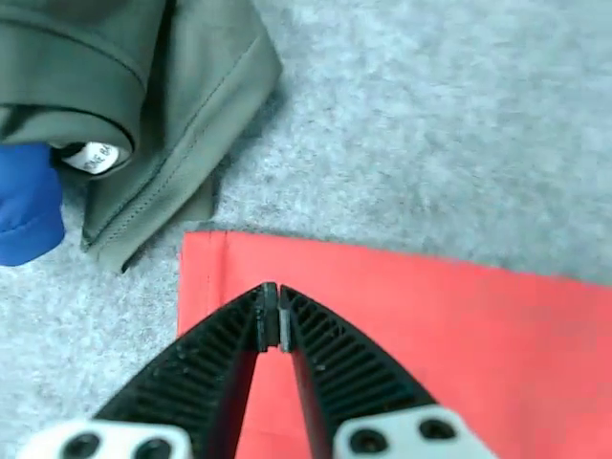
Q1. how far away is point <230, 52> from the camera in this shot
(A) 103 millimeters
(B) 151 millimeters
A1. (B) 151 millimeters

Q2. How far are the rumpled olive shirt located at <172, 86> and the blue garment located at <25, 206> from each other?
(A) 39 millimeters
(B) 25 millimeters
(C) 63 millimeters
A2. (C) 63 millimeters

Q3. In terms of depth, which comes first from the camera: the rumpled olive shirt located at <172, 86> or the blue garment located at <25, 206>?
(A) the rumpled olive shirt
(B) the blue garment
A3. (B) the blue garment

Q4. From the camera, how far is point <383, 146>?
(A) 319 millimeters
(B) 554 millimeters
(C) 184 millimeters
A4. (C) 184 millimeters

